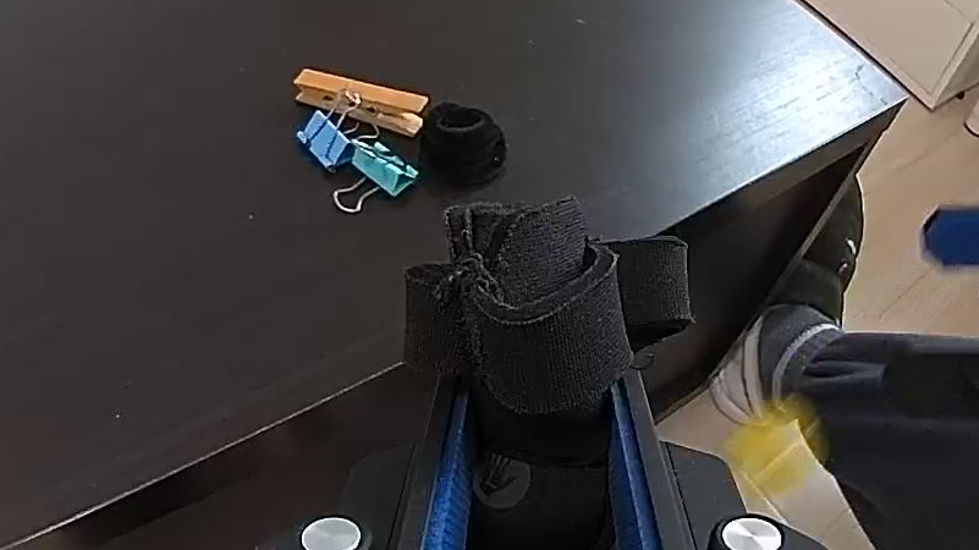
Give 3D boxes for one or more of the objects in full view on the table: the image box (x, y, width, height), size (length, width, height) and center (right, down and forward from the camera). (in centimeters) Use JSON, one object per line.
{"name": "black hair tie", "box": [420, 103, 87, 84], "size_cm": [3.5, 2.9, 1.9], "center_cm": [-1.1, -5.5, 31.3]}

